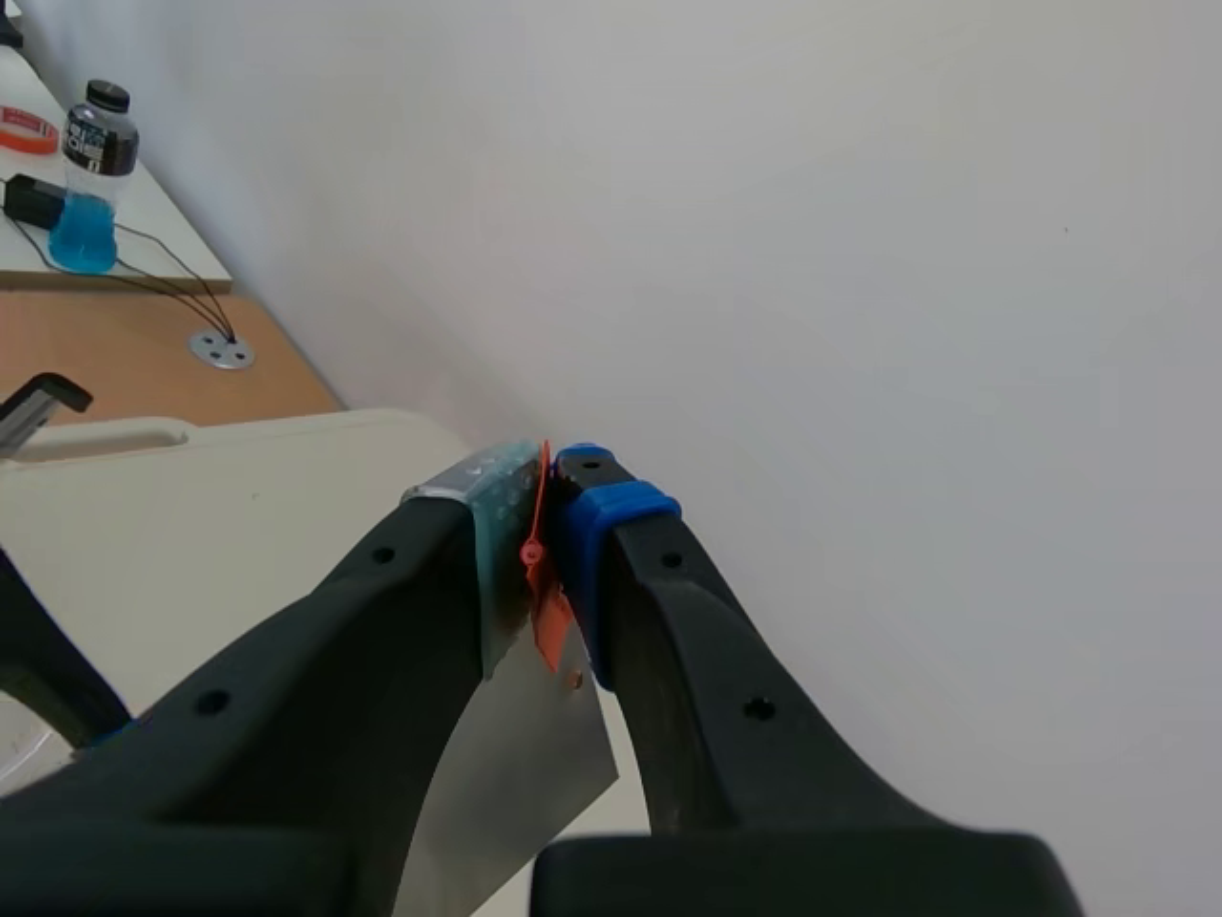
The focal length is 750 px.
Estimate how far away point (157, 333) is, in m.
0.903
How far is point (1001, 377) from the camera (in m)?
0.536
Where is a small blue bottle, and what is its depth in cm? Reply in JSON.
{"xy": [100, 132], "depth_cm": 81.0}
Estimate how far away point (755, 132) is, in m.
0.608
